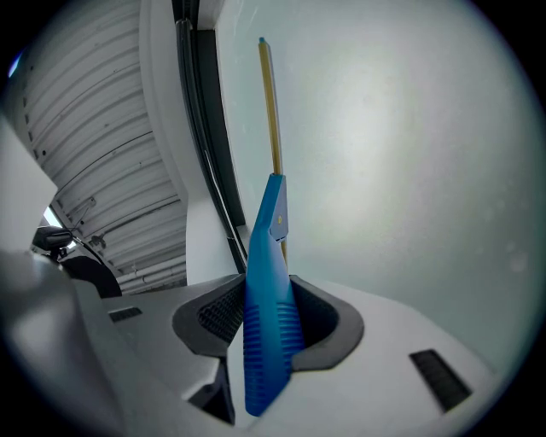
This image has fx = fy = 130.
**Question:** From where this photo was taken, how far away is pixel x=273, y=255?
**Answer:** 9.4 cm

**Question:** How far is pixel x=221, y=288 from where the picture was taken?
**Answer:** 6.8 cm

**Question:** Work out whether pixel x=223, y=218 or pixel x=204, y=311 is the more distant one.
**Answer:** Pixel x=223, y=218

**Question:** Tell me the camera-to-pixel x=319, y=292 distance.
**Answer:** 6.7 cm

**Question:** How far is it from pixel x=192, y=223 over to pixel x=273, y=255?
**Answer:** 88.8 cm

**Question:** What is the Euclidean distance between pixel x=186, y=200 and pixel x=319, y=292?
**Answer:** 147.2 cm

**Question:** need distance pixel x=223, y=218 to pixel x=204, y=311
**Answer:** 48.8 cm

